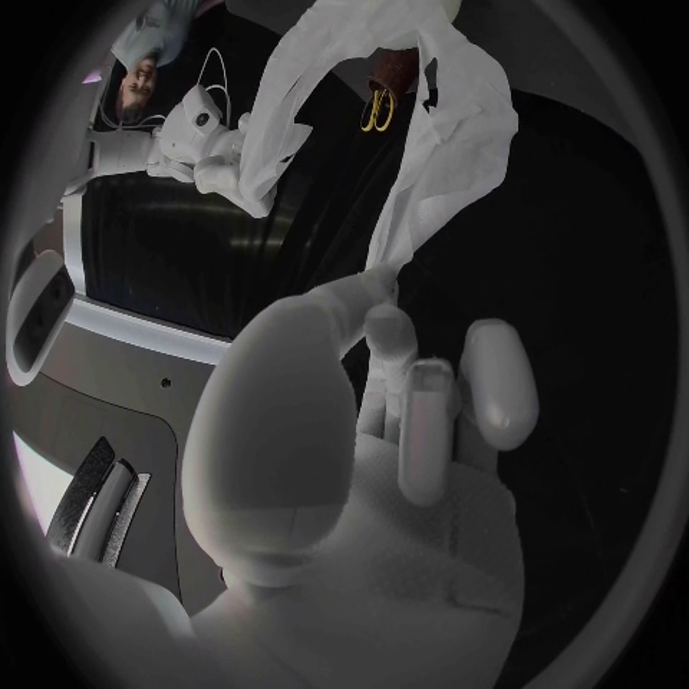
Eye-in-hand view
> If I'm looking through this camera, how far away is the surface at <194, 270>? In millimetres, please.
Close to 1029 mm.
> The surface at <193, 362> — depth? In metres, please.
About 1.147 m from the camera.
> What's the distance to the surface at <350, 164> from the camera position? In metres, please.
Close to 0.974 m.
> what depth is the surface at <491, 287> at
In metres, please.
That's 0.396 m.
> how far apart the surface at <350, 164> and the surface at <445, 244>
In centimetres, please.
I'd say 82.4 cm.
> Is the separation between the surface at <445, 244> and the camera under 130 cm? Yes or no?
yes
